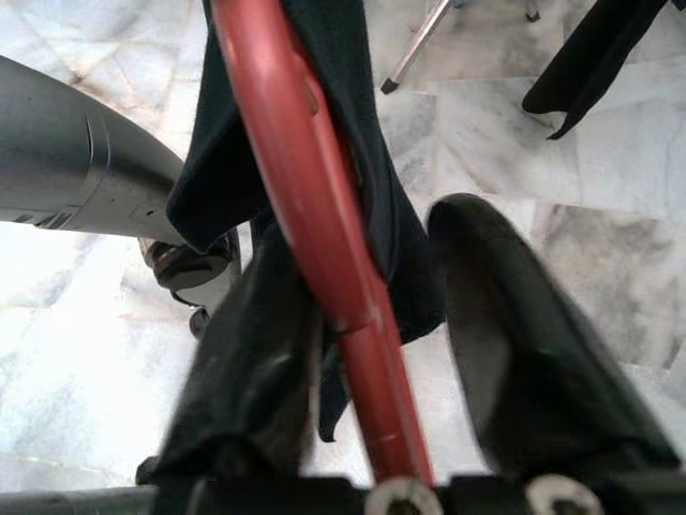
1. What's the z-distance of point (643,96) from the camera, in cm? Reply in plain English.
In camera coordinates, point (643,96) has a depth of 102.1 centimeters.
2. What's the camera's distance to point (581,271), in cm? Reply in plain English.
Point (581,271) lies at roughly 86.3 centimeters from the camera.
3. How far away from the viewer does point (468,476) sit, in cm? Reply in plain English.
Looking through the camera, point (468,476) is about 6.3 centimeters away.
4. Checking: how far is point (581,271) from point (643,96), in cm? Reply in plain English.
The distance from point (581,271) to point (643,96) is 49.5 centimeters.
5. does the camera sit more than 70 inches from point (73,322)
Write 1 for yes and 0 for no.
0
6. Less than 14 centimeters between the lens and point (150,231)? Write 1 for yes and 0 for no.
0
